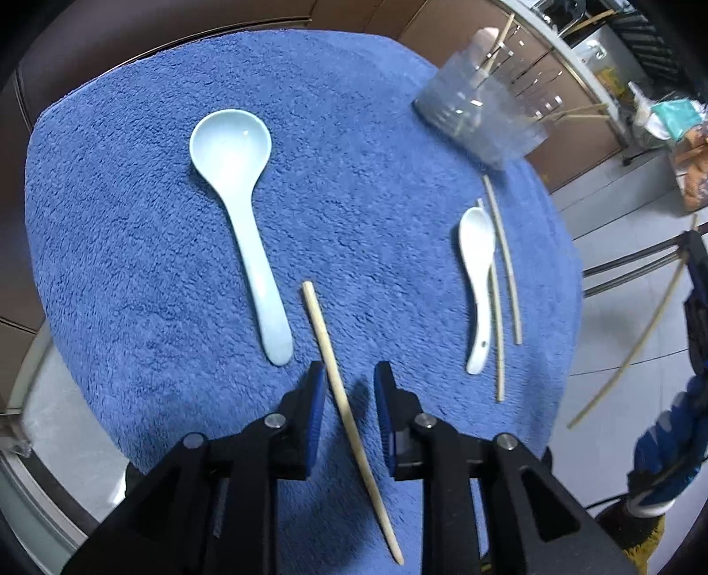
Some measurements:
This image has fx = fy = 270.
[request] The point at (437, 286) closer than 10 inches to the lens?
[reply] Yes
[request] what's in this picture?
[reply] a black gripper reaches over a fuzzy blue surface with two spoons, some thin wooden sticks and a clear container on it.
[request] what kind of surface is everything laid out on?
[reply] it's all on a fuzzy blue, towel-like cloth with rounded edges.
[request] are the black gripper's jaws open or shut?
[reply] the jaws are open, with a gap between the two fingers.
